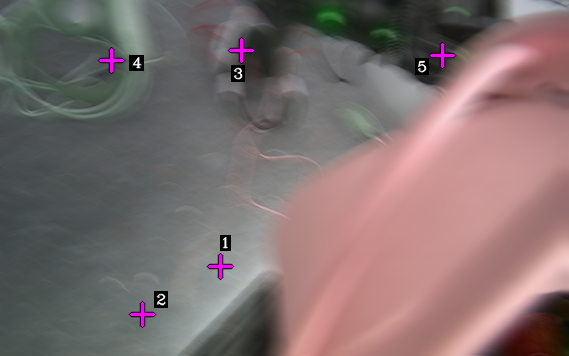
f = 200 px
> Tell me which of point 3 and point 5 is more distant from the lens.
point 3
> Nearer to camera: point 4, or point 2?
point 2
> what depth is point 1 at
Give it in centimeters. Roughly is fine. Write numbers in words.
thirty-seven centimetres
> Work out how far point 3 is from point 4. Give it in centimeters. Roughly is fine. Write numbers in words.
twenty-five centimetres
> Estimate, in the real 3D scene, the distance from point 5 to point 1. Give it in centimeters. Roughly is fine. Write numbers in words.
forty-one centimetres
